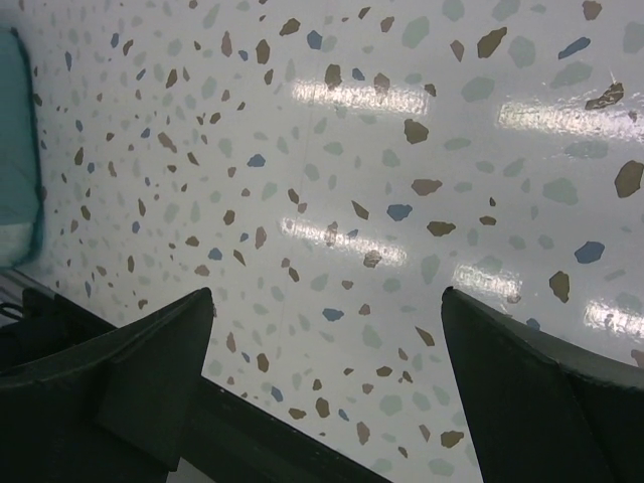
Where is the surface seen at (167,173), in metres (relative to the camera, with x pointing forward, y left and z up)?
(0.399, 0.164, 0.075)

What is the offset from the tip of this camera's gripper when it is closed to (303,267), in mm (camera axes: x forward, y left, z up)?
(186, 21, 1)

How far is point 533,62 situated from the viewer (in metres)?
0.23

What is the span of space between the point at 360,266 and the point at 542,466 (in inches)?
9.17

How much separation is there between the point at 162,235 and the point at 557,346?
40.2 cm

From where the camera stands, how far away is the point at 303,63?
0.31 metres

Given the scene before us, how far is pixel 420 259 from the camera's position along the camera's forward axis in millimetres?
285

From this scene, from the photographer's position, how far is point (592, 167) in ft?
0.74

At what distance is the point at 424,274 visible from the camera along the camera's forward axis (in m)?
0.28

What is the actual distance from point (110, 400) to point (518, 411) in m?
0.09

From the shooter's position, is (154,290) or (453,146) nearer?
(453,146)

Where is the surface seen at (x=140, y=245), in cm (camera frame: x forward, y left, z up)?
(43.7, 21.1, 0.3)

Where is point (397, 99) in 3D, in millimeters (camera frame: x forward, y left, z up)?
(275, -47, 103)

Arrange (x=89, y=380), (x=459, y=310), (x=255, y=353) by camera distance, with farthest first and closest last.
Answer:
(x=255, y=353) > (x=459, y=310) > (x=89, y=380)

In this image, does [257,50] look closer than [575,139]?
No

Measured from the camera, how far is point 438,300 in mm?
283

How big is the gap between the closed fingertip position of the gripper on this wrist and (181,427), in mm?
64

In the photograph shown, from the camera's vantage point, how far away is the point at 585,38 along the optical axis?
21.8cm

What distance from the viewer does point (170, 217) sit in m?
0.41

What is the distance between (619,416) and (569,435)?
0.01m

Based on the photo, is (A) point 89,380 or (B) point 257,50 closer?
(A) point 89,380

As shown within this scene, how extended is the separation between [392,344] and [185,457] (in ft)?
1.01

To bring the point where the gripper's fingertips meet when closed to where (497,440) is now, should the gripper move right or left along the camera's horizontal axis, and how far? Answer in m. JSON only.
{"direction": "right", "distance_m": 0.044}

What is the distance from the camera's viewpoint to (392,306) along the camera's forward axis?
301 mm

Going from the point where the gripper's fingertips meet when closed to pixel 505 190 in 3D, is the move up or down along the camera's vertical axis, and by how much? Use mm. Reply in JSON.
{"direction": "up", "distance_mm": 54}

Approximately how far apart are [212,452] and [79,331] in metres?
0.25

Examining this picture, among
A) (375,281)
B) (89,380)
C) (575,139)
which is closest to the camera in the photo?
(89,380)
